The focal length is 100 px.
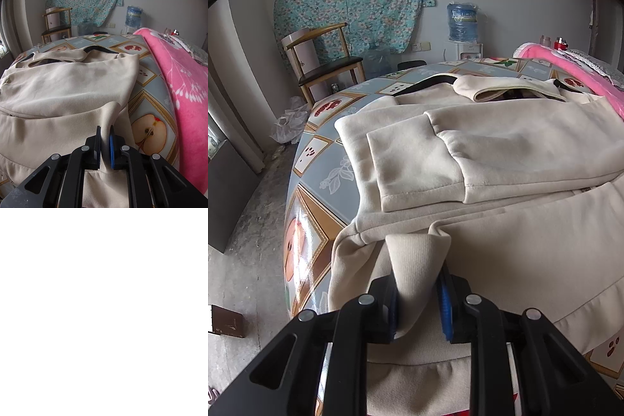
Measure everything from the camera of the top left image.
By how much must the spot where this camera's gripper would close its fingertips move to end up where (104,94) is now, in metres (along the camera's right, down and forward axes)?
(-0.003, -0.053, 0.027)

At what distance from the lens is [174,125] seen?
14.3 cm

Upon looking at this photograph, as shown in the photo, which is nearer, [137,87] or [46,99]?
[46,99]

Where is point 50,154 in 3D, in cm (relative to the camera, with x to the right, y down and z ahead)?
(-7.6, 7.1, 11.3)

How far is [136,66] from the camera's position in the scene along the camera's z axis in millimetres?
198

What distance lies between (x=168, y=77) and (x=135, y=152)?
0.834 ft

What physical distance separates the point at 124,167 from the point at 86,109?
0.320 feet

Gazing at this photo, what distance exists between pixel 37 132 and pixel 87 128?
87 mm

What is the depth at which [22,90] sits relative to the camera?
0.609ft

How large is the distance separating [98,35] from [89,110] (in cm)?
43.4

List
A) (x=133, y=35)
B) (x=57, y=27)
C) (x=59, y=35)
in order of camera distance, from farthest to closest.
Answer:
(x=59, y=35) → (x=57, y=27) → (x=133, y=35)

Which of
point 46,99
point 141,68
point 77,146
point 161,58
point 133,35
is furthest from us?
point 133,35

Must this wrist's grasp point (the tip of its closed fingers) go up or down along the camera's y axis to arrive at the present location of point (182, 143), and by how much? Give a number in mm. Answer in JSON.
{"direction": "down", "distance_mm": 43}

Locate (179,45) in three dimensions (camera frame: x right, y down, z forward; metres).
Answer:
(0.476, -0.377, 0.399)

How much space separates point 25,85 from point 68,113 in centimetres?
17.6

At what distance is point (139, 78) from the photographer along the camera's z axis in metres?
0.205

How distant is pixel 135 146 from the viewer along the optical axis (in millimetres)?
129

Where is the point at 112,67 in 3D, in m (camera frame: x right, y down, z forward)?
(0.020, -0.082, 0.212)

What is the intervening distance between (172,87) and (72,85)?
24.3 centimetres

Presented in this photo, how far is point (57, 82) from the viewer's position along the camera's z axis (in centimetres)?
18.5

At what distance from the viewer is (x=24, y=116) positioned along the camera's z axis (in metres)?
0.139

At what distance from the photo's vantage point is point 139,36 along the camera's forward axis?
386mm

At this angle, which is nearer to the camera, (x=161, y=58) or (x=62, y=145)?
(x=62, y=145)

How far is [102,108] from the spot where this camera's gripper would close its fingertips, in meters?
0.033

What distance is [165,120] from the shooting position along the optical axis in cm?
14.6

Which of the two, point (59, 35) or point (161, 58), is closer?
point (161, 58)

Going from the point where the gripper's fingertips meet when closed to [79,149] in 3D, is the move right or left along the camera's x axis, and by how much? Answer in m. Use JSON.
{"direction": "left", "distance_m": 0.024}
